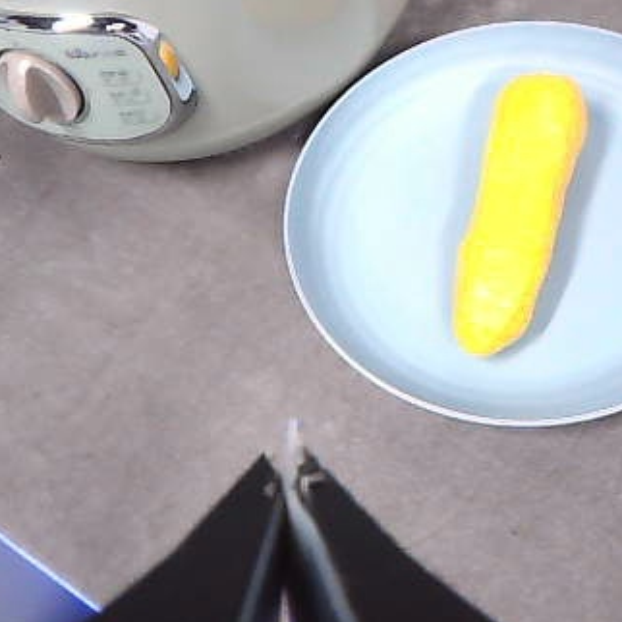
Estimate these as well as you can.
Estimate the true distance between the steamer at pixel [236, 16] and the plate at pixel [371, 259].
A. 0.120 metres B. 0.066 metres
A
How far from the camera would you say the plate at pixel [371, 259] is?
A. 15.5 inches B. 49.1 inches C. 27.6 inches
A
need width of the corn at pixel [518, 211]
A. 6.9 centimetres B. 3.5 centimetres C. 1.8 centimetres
B
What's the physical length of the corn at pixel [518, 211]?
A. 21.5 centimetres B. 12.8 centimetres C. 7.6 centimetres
B
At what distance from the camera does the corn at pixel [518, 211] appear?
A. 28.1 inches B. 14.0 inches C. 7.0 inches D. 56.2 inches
B
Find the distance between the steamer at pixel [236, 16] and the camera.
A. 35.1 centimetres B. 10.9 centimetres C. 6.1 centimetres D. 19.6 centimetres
A
